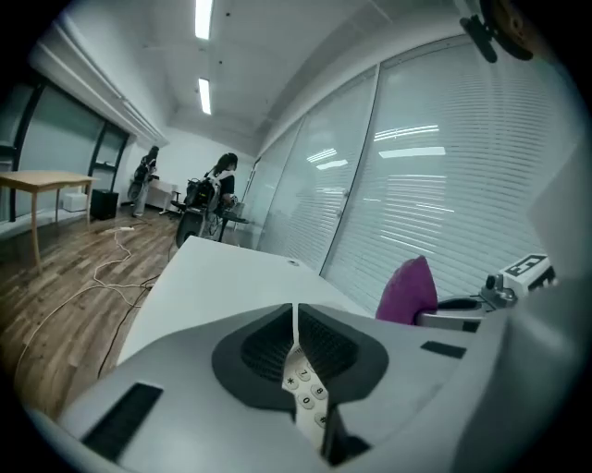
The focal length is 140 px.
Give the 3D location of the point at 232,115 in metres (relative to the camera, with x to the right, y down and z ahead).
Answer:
(-1.817, -3.534, 3.123)

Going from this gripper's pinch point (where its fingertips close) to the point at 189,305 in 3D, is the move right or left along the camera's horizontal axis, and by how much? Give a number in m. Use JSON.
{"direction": "left", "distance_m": 0.203}

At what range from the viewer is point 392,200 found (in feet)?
1.554

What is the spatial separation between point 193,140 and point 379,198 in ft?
15.685

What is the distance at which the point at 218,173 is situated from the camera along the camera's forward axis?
4.512 ft

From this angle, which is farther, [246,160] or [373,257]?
[246,160]

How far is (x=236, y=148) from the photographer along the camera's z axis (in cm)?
363.8

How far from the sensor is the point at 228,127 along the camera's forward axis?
333.2 centimetres

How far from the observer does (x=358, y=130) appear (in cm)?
67.4

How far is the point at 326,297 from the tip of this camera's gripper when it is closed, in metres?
0.393

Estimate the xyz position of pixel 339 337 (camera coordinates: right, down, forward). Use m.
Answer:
(0.024, 0.057, 0.065)

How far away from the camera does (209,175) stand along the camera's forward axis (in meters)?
1.346

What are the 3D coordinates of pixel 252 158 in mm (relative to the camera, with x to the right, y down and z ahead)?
(-1316, -2431, 3963)

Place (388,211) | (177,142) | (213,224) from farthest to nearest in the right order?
(177,142)
(213,224)
(388,211)

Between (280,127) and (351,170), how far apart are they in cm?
266.3

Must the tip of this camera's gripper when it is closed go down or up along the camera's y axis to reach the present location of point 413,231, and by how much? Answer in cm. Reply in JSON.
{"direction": "up", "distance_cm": 6.8}

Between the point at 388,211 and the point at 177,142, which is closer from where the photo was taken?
the point at 388,211

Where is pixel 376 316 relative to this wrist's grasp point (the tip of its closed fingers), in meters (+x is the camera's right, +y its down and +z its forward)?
(0.100, 0.053, 0.044)

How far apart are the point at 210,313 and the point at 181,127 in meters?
5.069

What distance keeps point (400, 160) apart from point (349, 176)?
261 millimetres

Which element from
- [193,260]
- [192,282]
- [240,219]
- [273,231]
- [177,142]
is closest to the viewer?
[192,282]

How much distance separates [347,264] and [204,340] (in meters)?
0.613

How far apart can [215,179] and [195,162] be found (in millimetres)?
3122

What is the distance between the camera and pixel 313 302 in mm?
393

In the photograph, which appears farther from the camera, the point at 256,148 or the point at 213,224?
the point at 256,148

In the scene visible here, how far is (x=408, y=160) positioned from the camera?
1.407 ft

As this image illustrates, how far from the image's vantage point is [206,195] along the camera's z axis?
4.255 ft
